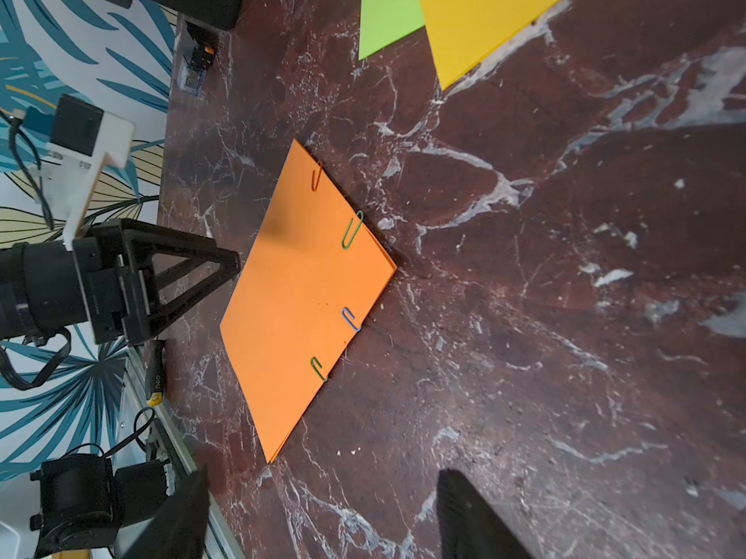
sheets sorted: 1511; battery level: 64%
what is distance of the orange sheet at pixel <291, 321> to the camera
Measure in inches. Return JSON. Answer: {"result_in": 12.3}
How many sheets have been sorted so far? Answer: 1511 sheets
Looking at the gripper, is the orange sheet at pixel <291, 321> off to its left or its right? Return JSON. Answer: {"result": "left"}
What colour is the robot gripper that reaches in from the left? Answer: Black
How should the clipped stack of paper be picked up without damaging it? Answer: Grip it gently by an edge and keep it flat so the sheets don't crease or slip out.
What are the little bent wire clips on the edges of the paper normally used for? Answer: They are normally used to hold sheets of paper together.
